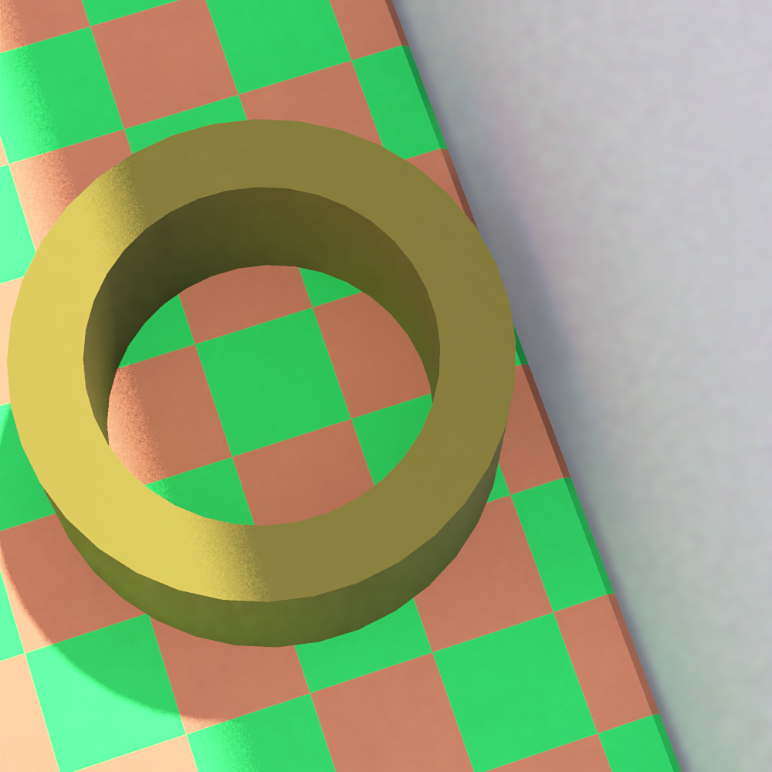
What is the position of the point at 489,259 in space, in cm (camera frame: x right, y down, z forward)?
(2.2, -2.7, 49.1)

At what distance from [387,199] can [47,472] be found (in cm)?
9.4

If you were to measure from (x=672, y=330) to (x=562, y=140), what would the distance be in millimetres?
56

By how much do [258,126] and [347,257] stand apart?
0.041 m

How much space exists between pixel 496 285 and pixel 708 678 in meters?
0.096

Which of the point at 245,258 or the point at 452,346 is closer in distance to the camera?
the point at 452,346

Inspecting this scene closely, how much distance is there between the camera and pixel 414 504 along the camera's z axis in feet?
1.555

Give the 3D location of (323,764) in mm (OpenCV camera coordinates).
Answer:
(-14, 84, 505)

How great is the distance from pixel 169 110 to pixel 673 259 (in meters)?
0.206

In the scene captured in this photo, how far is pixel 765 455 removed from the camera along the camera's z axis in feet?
1.184

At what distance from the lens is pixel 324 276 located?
540mm

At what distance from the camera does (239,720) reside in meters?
0.508

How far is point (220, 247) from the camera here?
20.66 inches

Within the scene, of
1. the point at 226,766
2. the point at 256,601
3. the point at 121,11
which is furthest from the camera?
the point at 121,11

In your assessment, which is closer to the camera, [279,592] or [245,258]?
[279,592]

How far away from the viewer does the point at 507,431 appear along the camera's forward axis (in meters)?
0.529

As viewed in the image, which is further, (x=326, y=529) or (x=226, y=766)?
(x=226, y=766)

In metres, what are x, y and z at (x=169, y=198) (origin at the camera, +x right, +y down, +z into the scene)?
(-0.047, -0.041, 0.495)

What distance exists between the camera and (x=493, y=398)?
0.481m

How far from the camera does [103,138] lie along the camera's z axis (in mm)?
551

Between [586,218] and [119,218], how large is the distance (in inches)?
4.43

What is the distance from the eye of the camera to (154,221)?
1.617 feet

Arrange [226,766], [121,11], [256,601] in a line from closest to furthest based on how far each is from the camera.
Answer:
[256,601], [226,766], [121,11]
